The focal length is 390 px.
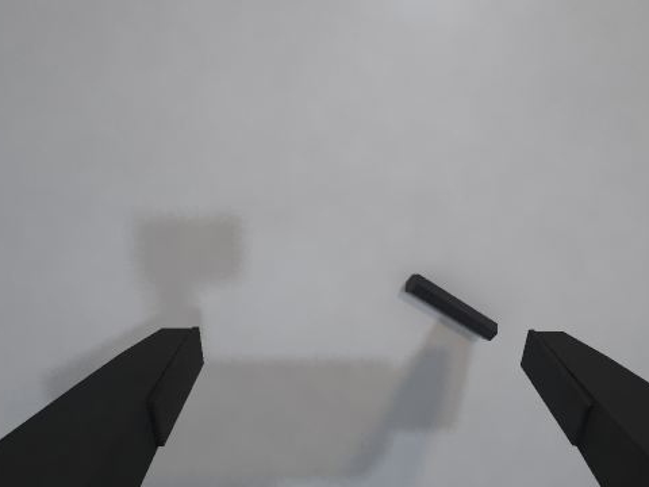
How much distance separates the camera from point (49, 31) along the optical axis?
0.133 meters

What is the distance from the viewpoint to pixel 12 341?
0.178m

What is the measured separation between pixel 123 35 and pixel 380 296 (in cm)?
13.2

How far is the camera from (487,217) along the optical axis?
0.507ft

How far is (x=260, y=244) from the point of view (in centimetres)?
16.0

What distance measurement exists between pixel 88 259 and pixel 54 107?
5.7 cm

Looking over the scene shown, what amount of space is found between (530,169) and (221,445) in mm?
192

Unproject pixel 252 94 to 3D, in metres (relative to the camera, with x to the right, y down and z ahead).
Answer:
(-0.025, -0.052, 0.139)

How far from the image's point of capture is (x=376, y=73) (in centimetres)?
13.6

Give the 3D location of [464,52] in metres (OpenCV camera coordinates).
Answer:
(0.048, -0.066, 0.132)

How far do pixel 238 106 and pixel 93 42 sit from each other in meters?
0.049

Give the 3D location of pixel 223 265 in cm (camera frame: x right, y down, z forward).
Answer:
(-4.1, 0.9, 16.4)

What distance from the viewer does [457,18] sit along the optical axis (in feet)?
0.422

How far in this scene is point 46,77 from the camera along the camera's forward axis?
0.138 metres

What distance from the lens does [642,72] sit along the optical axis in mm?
134

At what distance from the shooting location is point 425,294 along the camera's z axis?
6.23 inches

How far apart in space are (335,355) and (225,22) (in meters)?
0.138
